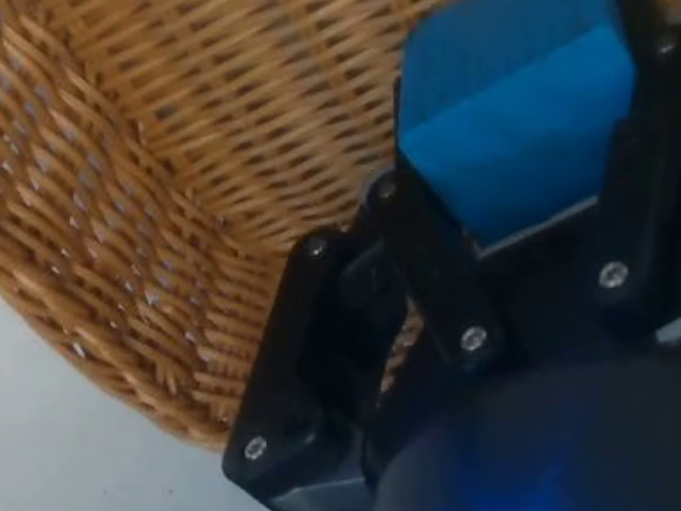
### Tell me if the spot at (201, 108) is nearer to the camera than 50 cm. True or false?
True

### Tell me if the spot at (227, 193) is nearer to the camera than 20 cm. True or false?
False

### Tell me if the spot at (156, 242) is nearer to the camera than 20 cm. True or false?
False

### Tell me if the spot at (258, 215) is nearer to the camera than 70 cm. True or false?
True

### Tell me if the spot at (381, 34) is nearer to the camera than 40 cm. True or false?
True

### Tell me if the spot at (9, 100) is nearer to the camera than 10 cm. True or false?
False

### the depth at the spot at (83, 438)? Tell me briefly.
Approximately 42.6 cm.

